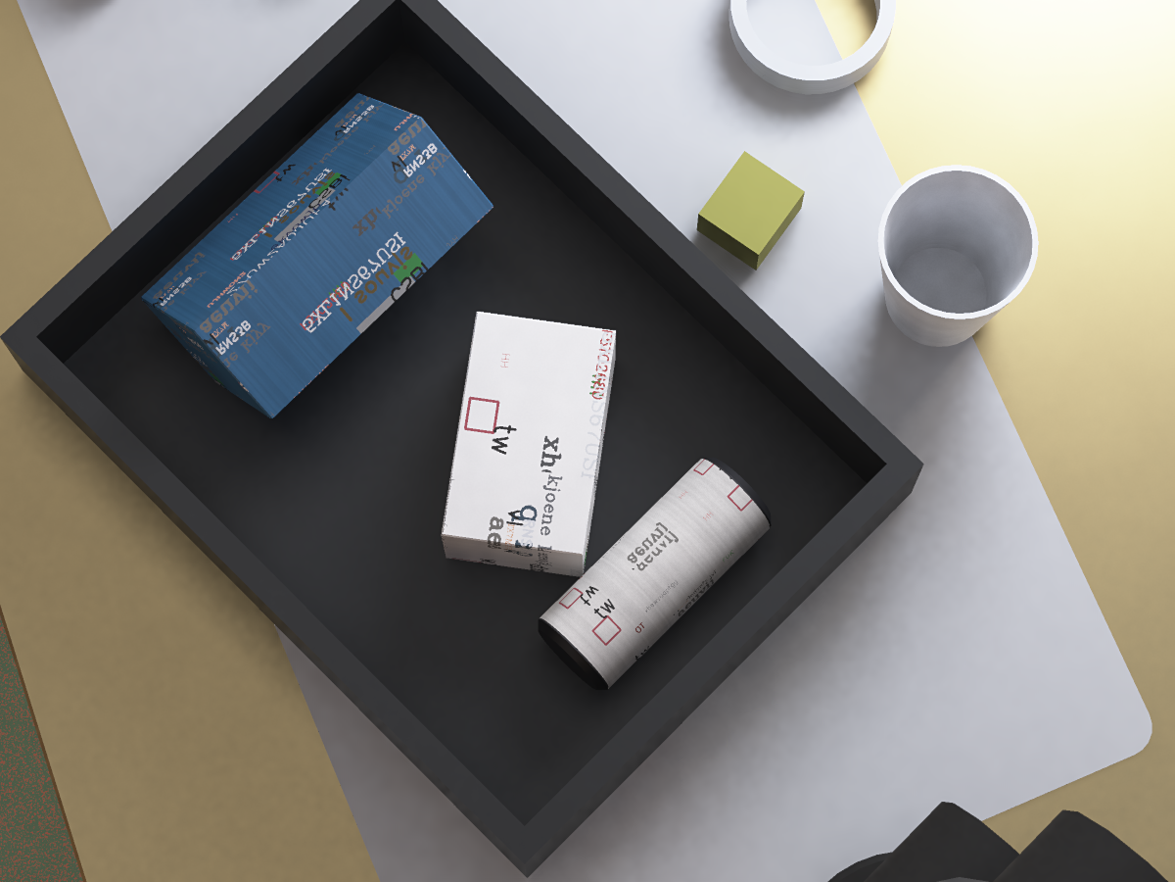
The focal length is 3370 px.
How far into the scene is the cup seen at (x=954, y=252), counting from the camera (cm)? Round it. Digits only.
189

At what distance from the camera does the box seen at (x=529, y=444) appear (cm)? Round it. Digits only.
181

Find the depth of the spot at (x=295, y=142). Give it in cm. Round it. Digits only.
191

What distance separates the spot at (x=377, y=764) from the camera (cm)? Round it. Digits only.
183

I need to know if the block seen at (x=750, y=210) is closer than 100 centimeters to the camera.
No.

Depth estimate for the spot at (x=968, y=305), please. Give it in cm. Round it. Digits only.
189

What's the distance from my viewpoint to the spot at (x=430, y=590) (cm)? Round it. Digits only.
185

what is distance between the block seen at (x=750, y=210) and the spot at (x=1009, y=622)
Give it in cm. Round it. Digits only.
27

